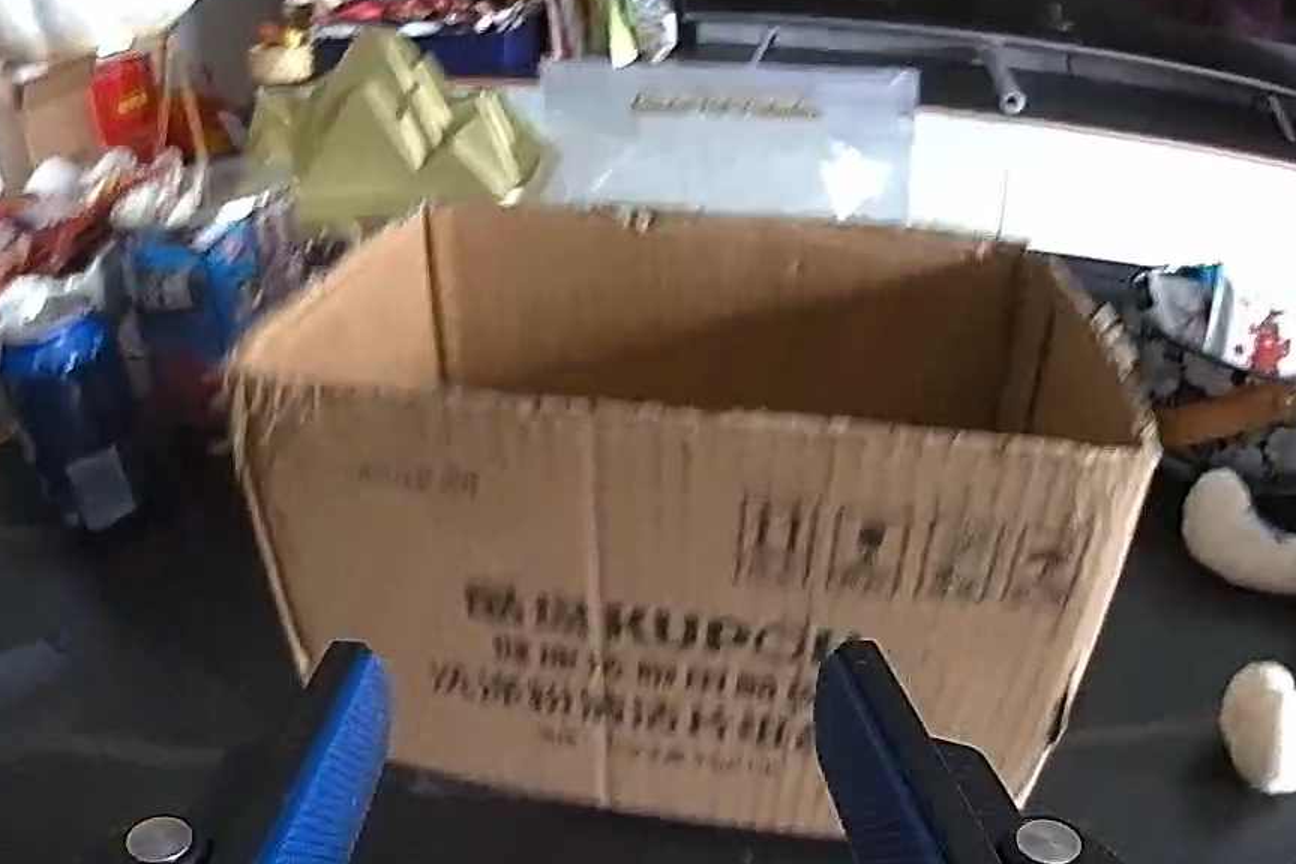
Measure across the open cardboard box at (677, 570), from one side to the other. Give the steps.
Actual size ~ 20.6 cm
Edges: (659, 818), (705, 216)
Apparent size = sqrt((705 - 659)**2 + (818 - 216)**2) = 604 px
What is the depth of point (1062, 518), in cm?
18.6
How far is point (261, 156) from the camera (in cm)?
51.4
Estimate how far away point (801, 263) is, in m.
0.322
